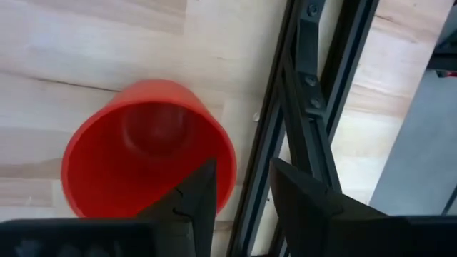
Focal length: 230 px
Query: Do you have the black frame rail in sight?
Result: yes
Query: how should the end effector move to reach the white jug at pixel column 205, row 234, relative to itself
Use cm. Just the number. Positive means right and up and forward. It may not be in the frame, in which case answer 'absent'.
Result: absent
